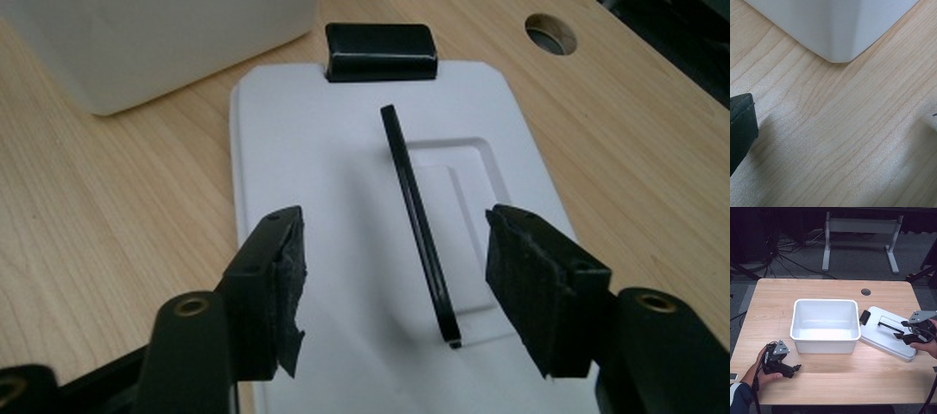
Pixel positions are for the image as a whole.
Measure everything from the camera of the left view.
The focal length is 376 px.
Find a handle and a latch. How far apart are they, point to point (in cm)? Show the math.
Handle: pixel (423, 225), depth: about 18.1 cm
Latch: pixel (379, 52), depth: about 22.1 cm
Difference in the image plane: about 10.2 cm
Depth difference = 22.1 - 18.1 = 4.0 cm
Total distance = sqrt(difference in the image plane^2 + depth difference^2) = sqrt(10.2^2 + 4.0^2) = 11.0 cm
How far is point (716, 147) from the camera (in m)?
0.303
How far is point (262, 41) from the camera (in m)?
0.239
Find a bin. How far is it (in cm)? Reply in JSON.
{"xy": [155, 44], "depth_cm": 19.1}
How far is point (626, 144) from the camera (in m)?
0.285
